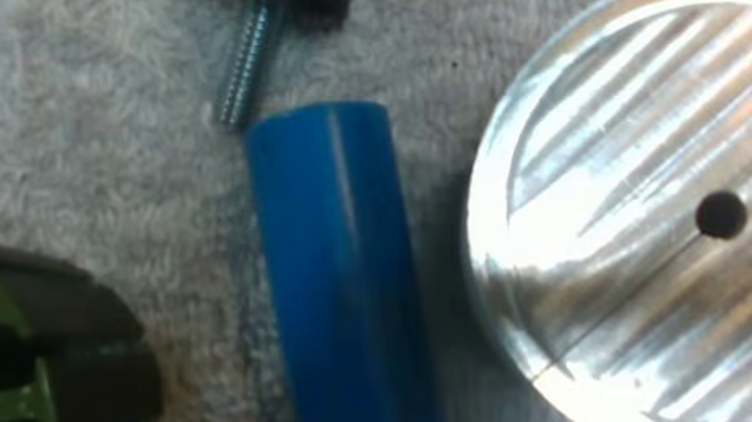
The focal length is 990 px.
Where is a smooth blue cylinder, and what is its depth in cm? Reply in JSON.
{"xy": [322, 159], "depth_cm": 11.2}
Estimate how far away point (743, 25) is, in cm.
9.8
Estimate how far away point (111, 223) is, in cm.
13.1
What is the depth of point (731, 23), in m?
0.10
